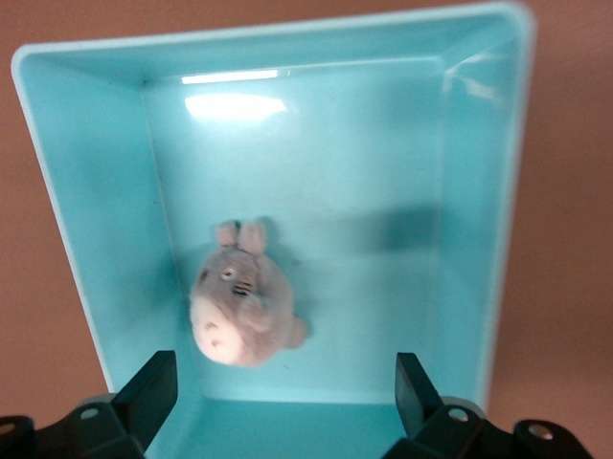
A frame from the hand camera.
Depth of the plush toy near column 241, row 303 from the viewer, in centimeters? Its depth is about 25 centimeters.
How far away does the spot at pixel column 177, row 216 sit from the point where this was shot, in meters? Approximately 0.30 meters.
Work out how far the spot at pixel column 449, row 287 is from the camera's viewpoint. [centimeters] Roughly 27 centimeters.
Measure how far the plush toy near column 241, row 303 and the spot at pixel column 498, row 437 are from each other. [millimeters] About 178 millimeters.
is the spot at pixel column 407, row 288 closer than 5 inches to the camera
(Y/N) N.
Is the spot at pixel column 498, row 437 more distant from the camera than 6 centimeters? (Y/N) Y.
